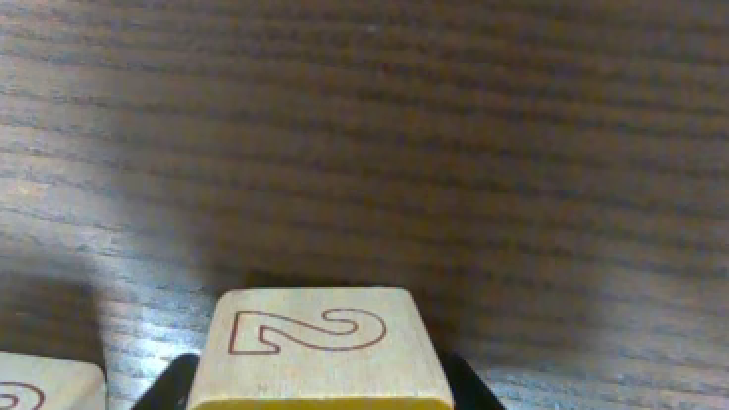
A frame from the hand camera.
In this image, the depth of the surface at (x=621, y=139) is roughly 9.2cm.
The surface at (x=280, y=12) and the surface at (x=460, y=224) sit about 4.0cm from each other.
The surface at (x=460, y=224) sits 9.6cm from the camera.
